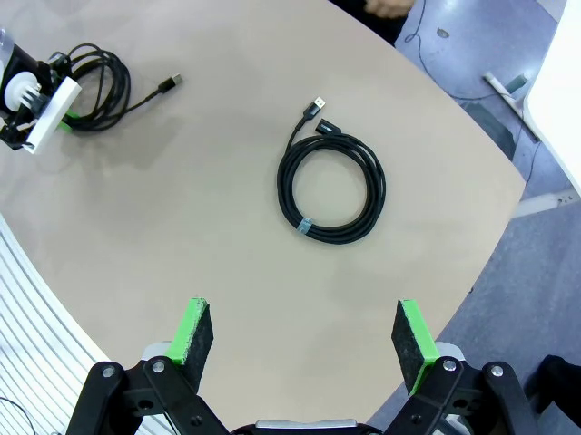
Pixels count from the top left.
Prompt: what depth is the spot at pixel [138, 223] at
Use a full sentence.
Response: From the lens, the spot at pixel [138, 223] is about 37.7 centimetres away.

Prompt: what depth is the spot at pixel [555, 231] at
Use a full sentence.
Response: From the lens, the spot at pixel [555, 231] is about 143.5 centimetres away.

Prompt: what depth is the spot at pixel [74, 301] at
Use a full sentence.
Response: From the lens, the spot at pixel [74, 301] is about 35.4 centimetres away.

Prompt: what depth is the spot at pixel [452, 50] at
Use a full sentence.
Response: From the lens, the spot at pixel [452, 50] is about 152.5 centimetres away.

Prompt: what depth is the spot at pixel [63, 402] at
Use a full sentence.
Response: From the lens, the spot at pixel [63, 402] is about 33.1 centimetres away.

